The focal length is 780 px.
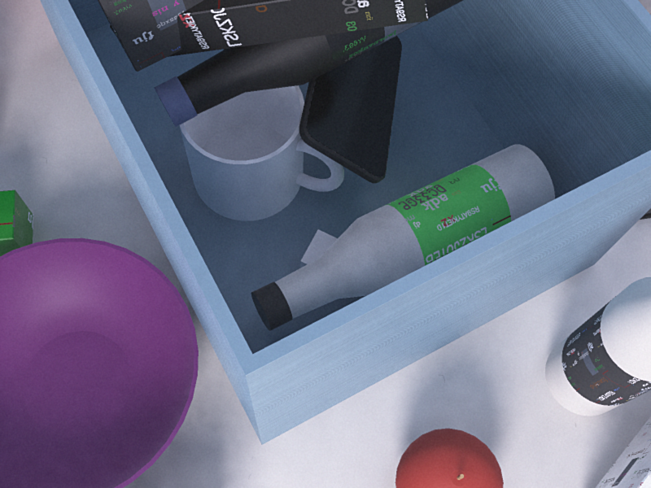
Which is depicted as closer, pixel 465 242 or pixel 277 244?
pixel 465 242

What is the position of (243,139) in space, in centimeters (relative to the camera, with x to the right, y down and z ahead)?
(-6.8, -8.7, 65.2)

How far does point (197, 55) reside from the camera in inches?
27.06

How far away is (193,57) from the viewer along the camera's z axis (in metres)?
0.69

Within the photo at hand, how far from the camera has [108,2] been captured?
0.45m

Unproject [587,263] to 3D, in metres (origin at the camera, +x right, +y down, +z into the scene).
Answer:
(0.203, 0.015, 0.605)

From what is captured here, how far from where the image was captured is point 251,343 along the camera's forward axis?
0.59m

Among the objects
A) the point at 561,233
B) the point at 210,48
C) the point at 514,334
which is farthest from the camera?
the point at 514,334

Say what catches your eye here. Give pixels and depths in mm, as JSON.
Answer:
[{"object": "phone", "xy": [355, 111], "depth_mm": 580}, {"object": "mug", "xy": [248, 139], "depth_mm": 652}, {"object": "bottle", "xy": [412, 233], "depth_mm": 543}, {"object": "bowl", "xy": [89, 364], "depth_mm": 577}]

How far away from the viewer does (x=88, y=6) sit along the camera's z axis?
0.67 m

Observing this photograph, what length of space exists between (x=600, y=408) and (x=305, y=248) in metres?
0.25

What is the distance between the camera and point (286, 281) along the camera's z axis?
1.773 ft

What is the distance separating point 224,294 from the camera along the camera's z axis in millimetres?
603

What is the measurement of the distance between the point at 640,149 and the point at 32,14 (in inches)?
20.75

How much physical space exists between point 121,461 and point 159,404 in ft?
0.15

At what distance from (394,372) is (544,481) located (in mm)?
132

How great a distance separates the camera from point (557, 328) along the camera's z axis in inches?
23.90
